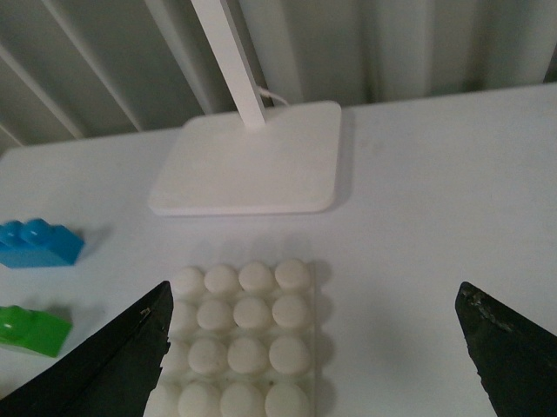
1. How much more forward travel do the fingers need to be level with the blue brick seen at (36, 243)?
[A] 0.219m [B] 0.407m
A
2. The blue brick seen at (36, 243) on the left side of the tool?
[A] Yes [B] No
A
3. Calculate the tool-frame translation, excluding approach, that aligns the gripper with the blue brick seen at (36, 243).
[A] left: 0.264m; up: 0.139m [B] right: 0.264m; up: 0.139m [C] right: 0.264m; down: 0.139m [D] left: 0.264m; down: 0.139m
D
